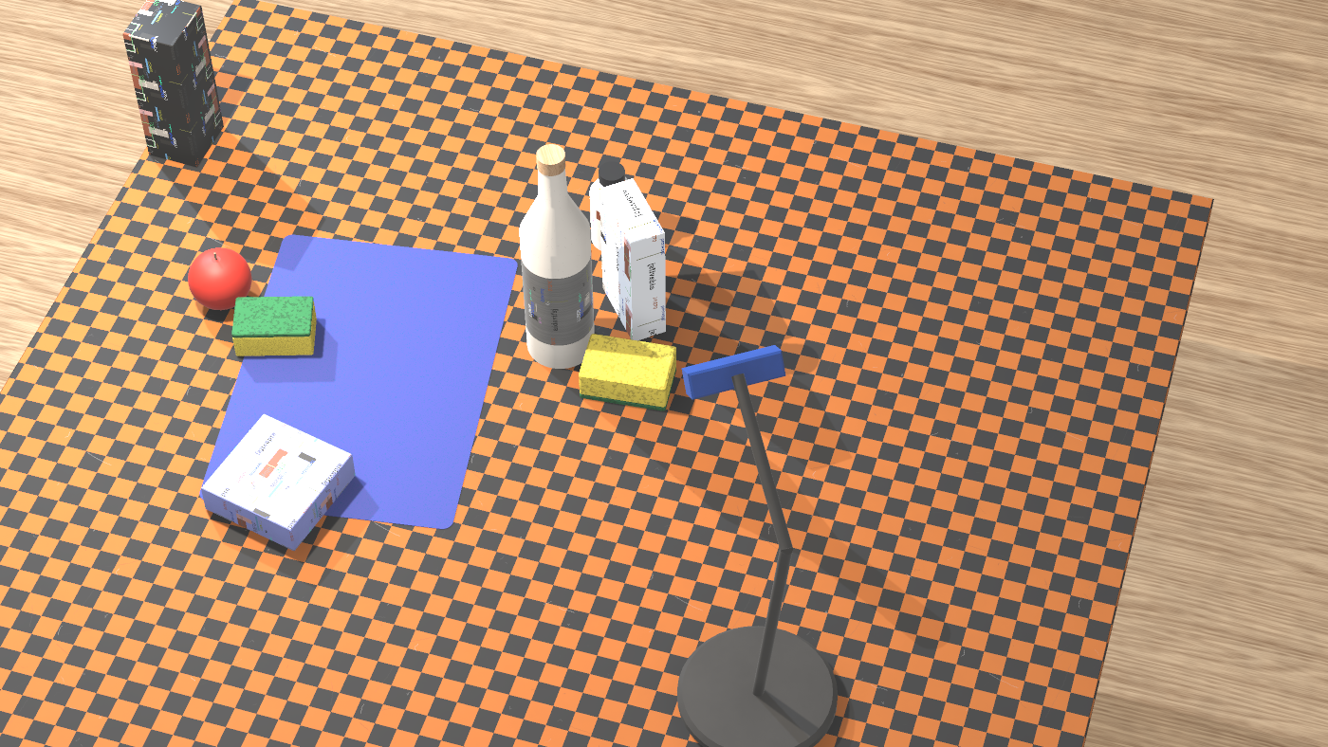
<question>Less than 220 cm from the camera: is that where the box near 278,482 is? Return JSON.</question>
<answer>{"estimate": false}</answer>
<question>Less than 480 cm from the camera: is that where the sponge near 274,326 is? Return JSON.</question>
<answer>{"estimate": true}</answer>
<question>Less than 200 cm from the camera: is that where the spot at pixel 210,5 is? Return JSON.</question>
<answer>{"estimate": false}</answer>
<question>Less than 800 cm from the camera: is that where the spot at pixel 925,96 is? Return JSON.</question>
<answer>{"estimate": true}</answer>
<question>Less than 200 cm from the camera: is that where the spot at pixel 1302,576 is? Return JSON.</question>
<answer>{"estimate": false}</answer>
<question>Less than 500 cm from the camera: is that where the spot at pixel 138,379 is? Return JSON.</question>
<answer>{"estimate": true}</answer>
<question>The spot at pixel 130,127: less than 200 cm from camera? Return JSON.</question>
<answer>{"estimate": false}</answer>
